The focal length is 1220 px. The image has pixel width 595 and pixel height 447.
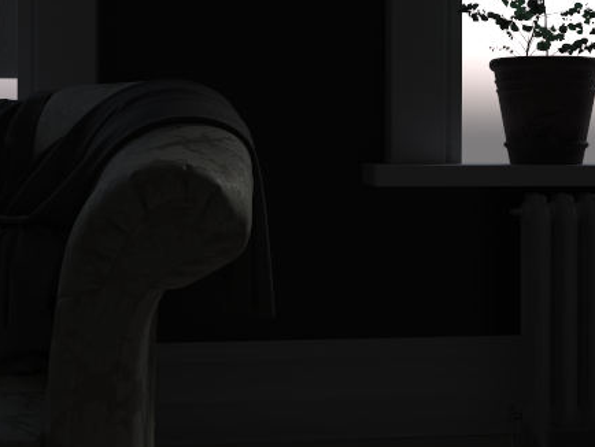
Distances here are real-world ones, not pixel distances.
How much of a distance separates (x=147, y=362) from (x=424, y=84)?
5.71 feet

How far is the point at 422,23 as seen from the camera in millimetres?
3893

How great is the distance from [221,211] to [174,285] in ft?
0.56

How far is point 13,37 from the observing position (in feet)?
12.7

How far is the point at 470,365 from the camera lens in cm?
410

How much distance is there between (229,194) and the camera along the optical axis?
2.34 meters

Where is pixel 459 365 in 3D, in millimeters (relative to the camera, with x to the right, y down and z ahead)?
(548, 477, 4096)

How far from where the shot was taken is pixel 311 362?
4.05 m

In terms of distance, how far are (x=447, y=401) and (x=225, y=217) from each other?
197 cm

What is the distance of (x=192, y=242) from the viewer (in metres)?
2.34

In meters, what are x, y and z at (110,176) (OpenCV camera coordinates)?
(-0.37, -0.10, 2.45)

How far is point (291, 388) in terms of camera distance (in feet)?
13.3

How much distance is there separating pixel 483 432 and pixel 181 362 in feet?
3.39

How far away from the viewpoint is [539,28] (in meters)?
3.99

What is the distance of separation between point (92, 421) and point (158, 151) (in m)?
0.54

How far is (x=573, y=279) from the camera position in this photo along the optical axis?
12.2ft

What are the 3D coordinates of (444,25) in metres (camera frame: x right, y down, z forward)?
(0.48, -0.64, 3.90)
